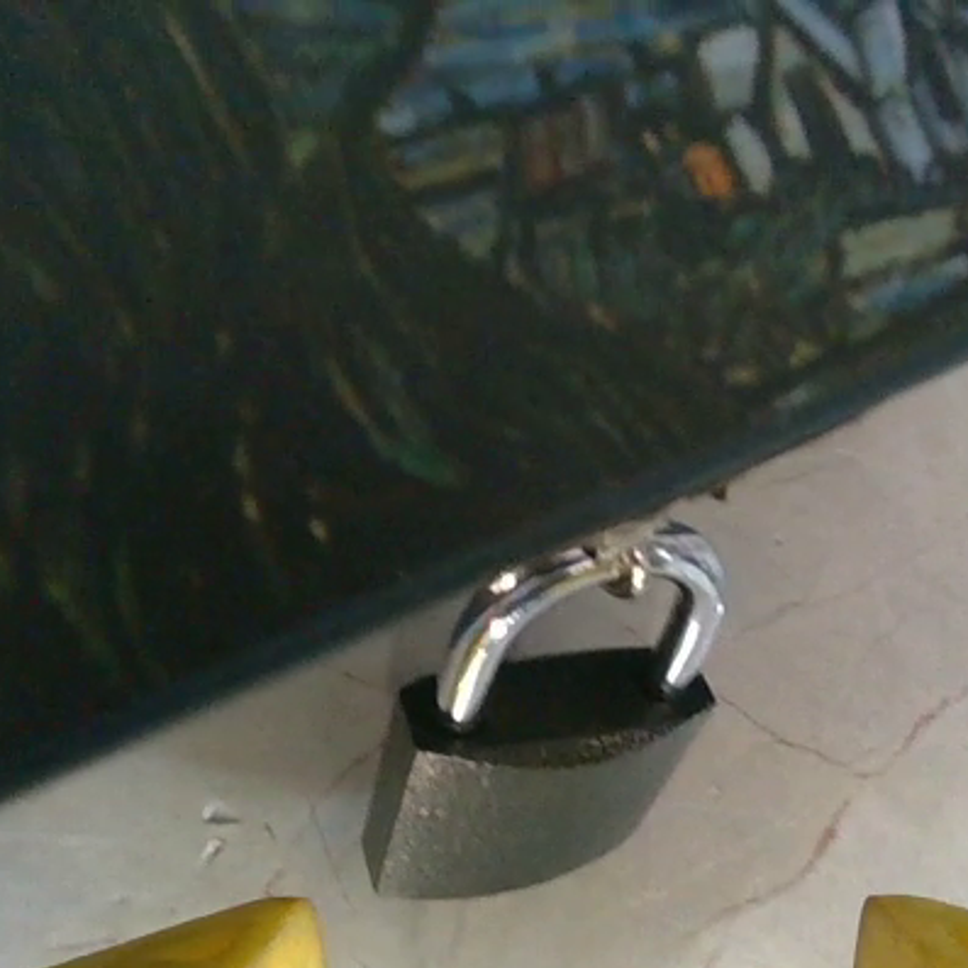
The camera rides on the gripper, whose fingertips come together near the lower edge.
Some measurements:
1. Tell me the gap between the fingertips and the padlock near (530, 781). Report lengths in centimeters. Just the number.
1.9
